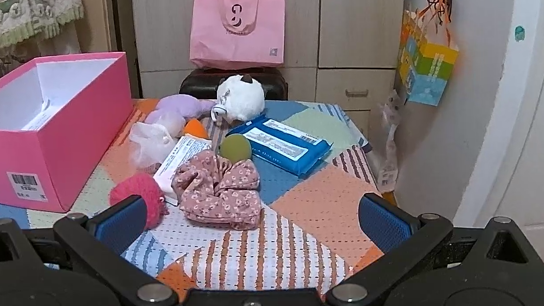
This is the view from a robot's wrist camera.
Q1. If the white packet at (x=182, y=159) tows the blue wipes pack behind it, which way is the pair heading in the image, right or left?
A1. left

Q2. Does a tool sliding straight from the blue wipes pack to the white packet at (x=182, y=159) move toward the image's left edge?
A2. yes

